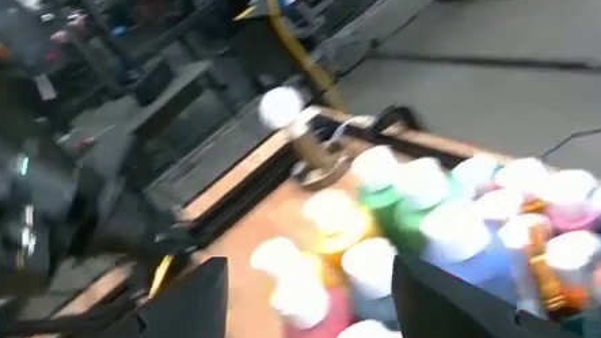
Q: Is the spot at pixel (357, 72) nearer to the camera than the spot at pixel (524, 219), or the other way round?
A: the spot at pixel (524, 219)
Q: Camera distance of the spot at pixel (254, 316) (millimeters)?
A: approximately 523 mm
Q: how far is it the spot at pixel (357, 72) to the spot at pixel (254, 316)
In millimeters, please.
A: approximately 2742 mm
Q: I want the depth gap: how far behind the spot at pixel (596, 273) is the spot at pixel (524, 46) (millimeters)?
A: approximately 1994 mm
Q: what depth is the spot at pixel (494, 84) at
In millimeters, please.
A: approximately 2139 mm
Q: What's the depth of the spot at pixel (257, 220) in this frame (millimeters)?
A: approximately 691 mm
